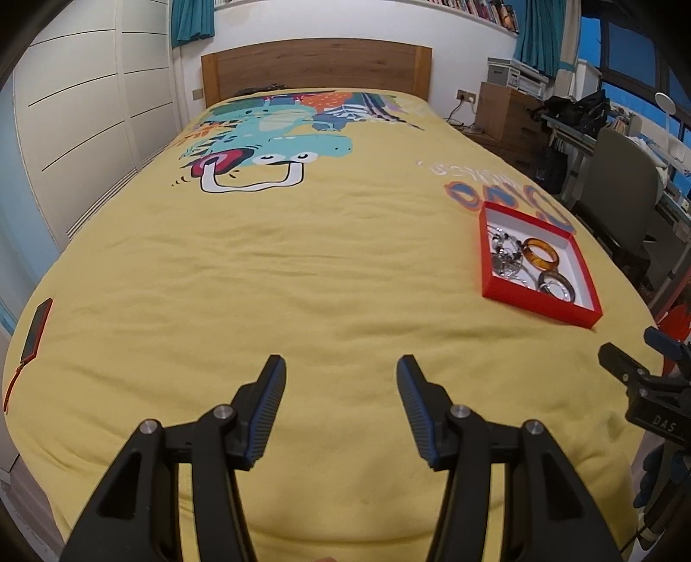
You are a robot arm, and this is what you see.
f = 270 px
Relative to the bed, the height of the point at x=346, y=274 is 0.0 cm.
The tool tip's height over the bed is 10.9 cm.
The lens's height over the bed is 23.0 cm.
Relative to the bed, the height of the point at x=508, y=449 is 15.2 cm.
